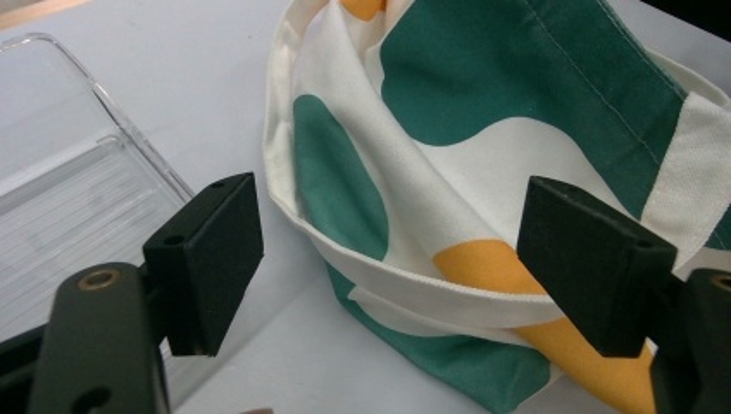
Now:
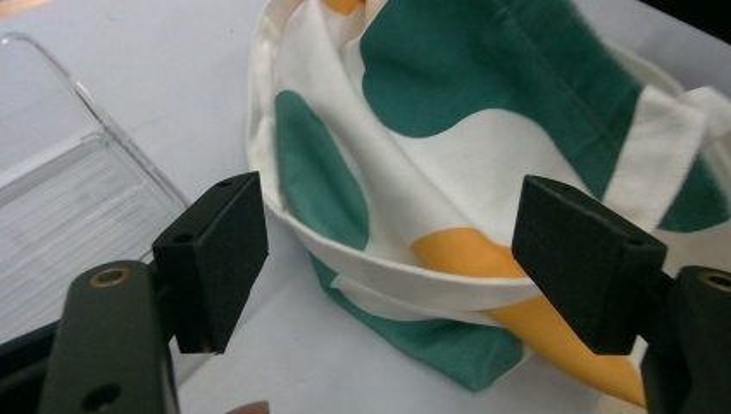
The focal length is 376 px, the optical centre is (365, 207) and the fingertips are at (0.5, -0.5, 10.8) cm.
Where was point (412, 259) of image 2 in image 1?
[434, 272]
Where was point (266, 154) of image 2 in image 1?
[283, 159]
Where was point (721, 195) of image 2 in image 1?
out of view
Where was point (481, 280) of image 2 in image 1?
[509, 296]
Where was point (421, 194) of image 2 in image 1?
[444, 203]
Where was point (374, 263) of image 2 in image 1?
[392, 273]
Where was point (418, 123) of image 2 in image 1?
[440, 130]
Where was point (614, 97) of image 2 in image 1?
[653, 104]
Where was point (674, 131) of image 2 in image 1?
[724, 141]
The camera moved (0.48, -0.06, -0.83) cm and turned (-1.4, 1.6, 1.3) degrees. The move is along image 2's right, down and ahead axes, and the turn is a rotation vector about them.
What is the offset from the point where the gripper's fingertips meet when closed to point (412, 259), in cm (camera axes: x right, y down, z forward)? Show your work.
In image 1: (434, 272)
Lens distortion: small
With the camera's turn undone = (434, 272) rotated by (1.4, -1.6, -1.3) degrees = (424, 261)
Disparity in x = 424 - 412 = 12 px
Pixels from centre = 424 - 365 = 59 px
Depth = (focal length × move right - pixels from centre × move ahead) / disparity = (376 × 0.48 - 59 × (-0.83)) / 12 = (180.48 - (-48.97)) / 12 = 229.45 / 12 = 19.1 cm
Right of the camera = (x - centre x) × depth / focal length = (412 - 365) × 19.1 / 376 = 2.4 cm
Down from the camera = (y - centre y) × depth / focal length = (259 - 207) × 19.1 / 376 = 2.6 cm
From the fingertips = (right, down, depth) - fingertips = (2.4, 2.6, 19.1) - (0.5, -0.5, 10.8) = (1.9, 3.1, 8.3) cm
Between the fingers? no
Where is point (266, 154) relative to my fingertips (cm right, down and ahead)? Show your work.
In image 1: (283, 159)
Lens distortion: small
With the camera's turn undone = (283, 159) rotated by (1.4, -1.6, -1.3) degrees = (270, 151)
Disparity in x = 270 - 266 = 4 px, too small to triangulate
Estimated depth ≈ 22.4 cm
Right of the camera = (x - centre x) × depth / focal length = (266 - 365) × 22.4 / 376 = -5.9 cm
Down from the camera = (y - centre y) × depth / focal length = (154 - 207) × 22.4 / 376 = -3.2 cm
From the fingertips = (right, down, depth) - fingertips = (-5.9, -3.2, 22.4) - (0.5, -0.5, 10.8) = (-6.4, -2.7, 11.6) cm
Between the fingers? no
